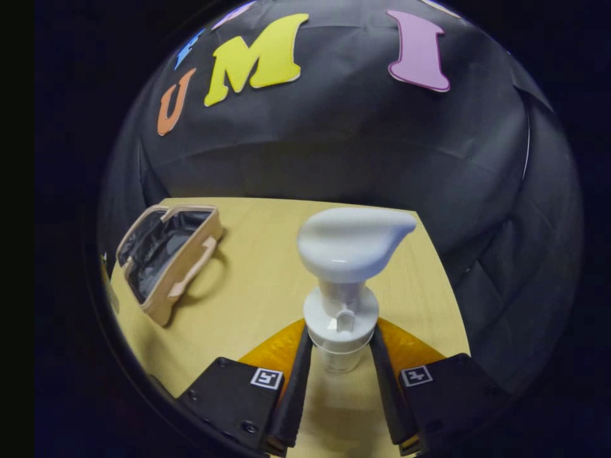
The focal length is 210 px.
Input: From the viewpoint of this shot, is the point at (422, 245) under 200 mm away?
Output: no
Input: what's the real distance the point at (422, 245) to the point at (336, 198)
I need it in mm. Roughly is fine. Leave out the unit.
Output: 319
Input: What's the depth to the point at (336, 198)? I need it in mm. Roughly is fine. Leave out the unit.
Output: 644
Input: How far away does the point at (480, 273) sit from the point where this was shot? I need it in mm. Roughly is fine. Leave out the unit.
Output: 604
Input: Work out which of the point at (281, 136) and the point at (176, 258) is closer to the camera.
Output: point at (176, 258)
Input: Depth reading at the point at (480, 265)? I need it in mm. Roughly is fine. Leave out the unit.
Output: 618
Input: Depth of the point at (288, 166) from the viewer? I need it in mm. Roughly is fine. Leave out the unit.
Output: 611
